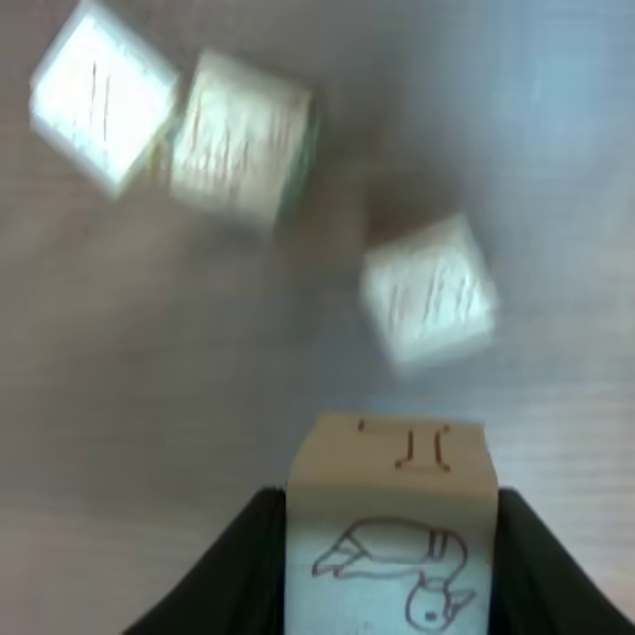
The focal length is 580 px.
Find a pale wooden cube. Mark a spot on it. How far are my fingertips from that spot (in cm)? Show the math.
Where the fingertips would meet: pixel (367, 522), depth ≈ 9.5 cm
Pale wooden cube: pixel (108, 82), depth ≈ 14.5 cm
Forward = object depth - fingertip depth = 14.5 - 9.5 = 5.0 cm
Right of the fingertips ≈ -6.6 cm
Down from the fingertips ≈ -9.4 cm
Distance = sqrt(forward^2 + right^2 + down^2) = sqrt(5.0^2 + (-6.6)^2 + (-9.4)^2) = 12.5 cm
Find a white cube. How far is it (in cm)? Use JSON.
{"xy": [425, 281], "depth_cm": 15.5}
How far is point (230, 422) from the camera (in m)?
0.207
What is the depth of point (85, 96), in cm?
14.6
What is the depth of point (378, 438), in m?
0.095
